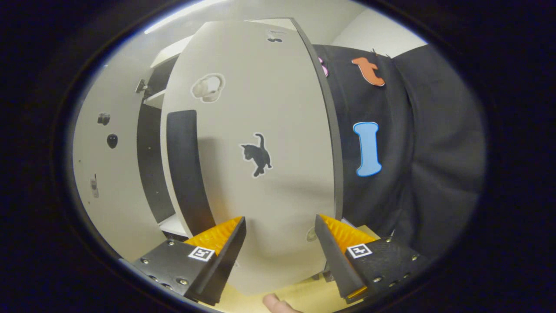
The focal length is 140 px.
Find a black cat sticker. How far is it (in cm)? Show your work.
Pixel: (257, 154)
Endpoints: (244, 159), (267, 151)
Apparent span = sqrt((267 - 244)^2 + (159 - 151)^2) = 24 px
Real span: about 3.2 cm
Distance = focal length * real span / apparent span = 140 * 3.2 / 24 = 18.7 cm
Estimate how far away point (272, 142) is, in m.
0.179
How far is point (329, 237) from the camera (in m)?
0.096
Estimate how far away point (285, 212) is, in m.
0.189
